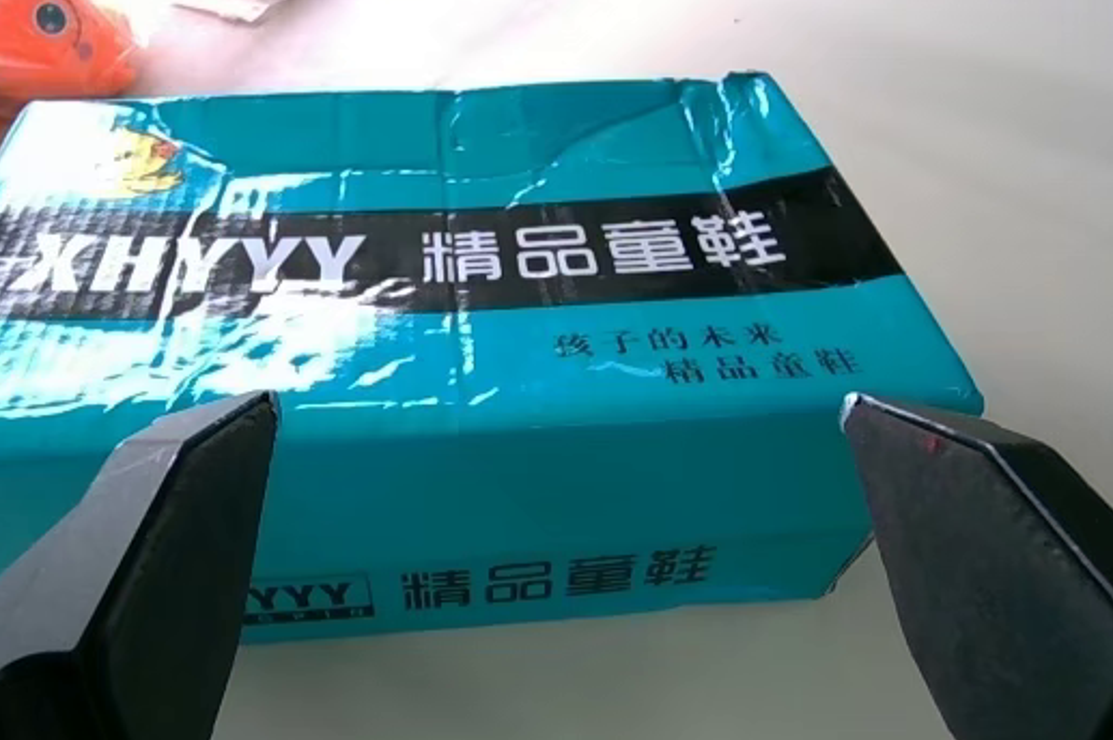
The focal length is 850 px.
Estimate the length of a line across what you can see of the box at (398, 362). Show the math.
Real size ≈ 14.1 cm
Opposite edges: (386, 92), (411, 629)
Apparent size = √((411 − 386)² + (629 − 92)²) = 538 px
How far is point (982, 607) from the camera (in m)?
0.077
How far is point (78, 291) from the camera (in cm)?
17.6
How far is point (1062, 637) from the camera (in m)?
0.067
